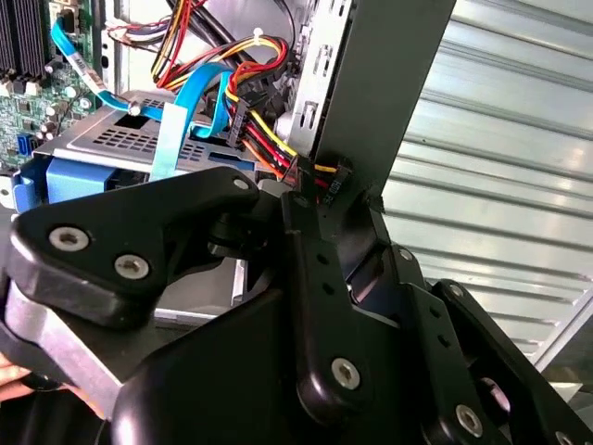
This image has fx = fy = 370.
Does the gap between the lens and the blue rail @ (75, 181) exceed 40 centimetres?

Nope

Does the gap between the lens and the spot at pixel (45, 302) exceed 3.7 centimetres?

Yep

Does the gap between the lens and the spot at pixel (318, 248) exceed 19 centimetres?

Nope

